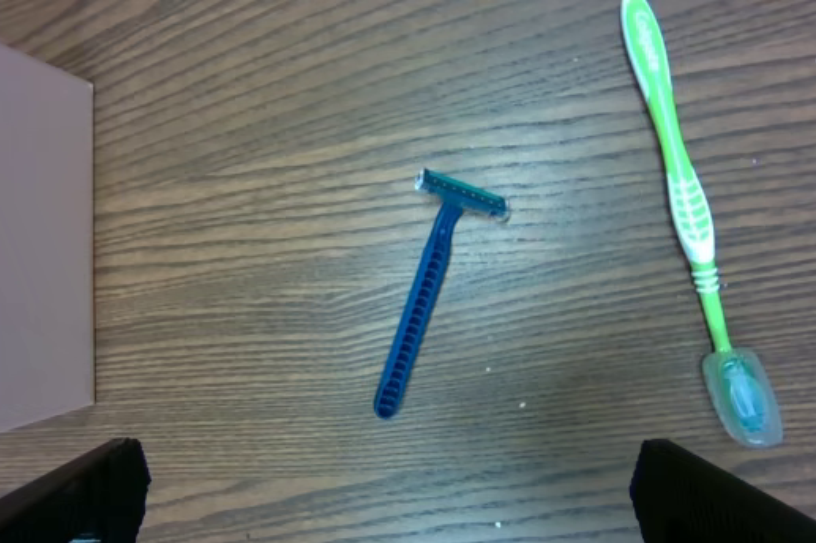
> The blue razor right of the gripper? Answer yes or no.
Yes.
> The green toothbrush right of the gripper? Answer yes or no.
Yes.
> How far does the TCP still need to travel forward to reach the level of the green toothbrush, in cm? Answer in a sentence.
It's 8.6 cm.
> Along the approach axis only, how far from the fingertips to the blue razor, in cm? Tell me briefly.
15.2 cm forward.
